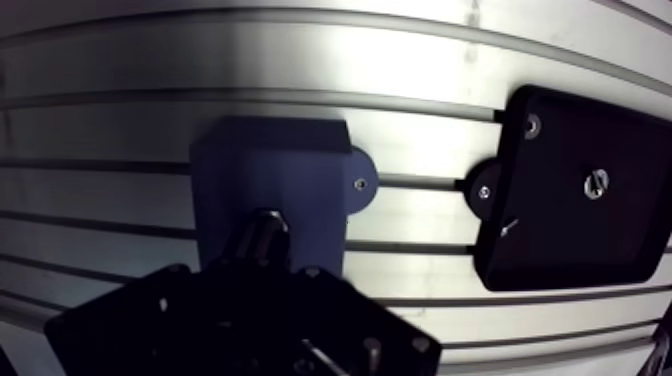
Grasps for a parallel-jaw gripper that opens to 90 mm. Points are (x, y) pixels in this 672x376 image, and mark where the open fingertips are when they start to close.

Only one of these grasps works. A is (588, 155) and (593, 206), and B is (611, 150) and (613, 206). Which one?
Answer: A

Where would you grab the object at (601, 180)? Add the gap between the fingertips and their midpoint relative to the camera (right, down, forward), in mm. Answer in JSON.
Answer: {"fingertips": [[579, 205], [607, 155]], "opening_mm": 46, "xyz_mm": [200, -13, 243]}

